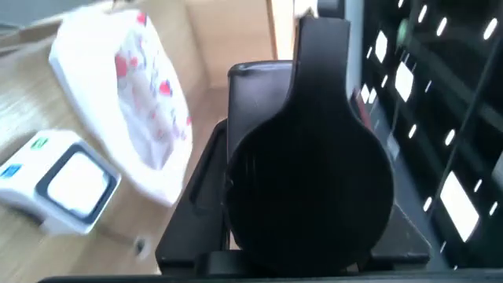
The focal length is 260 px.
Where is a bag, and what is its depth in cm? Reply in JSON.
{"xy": [111, 63], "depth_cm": 36.2}
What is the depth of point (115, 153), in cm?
42.5
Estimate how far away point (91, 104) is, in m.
0.378
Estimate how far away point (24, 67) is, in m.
0.309
